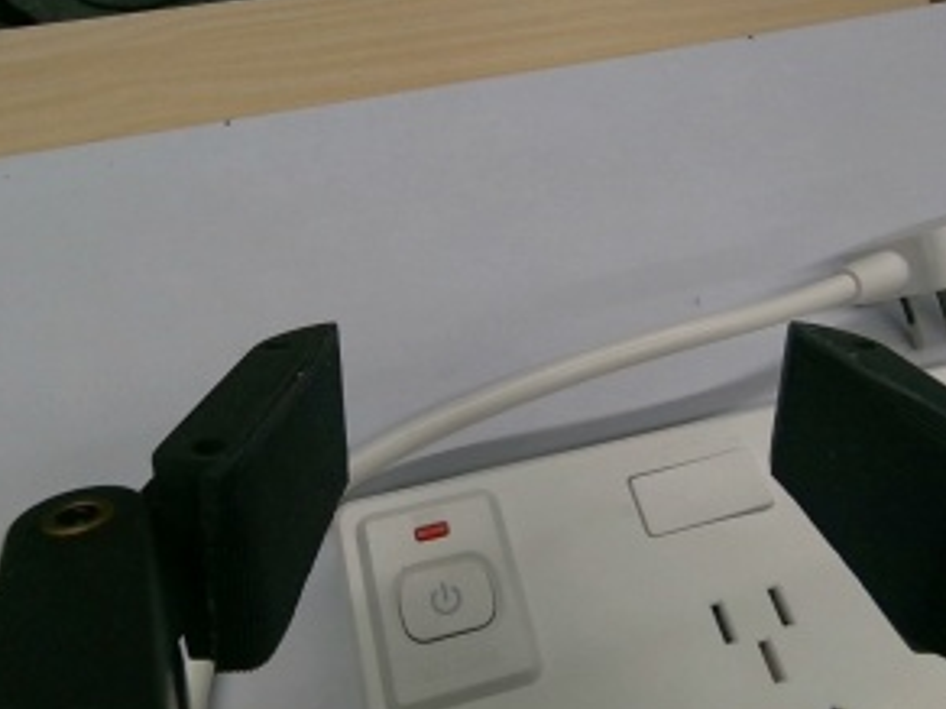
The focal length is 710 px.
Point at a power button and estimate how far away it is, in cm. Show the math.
Location: (445, 584)
Endpoints: (403, 608), (491, 586)
Apparent size = √((491 − 403)² + (608 − 586)²) = 91 px
Actual size ≈ 1.7 cm
Distance = focal length × actual size / apparent size = 710 × 1.7 / 91 = 13.3 cm
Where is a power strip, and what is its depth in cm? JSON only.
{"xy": [613, 603], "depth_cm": 13.9}
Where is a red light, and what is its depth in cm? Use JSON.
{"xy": [432, 532], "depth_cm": 14.2}
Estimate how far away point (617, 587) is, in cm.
14.1
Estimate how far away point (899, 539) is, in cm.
8.0
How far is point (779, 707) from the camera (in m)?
0.13
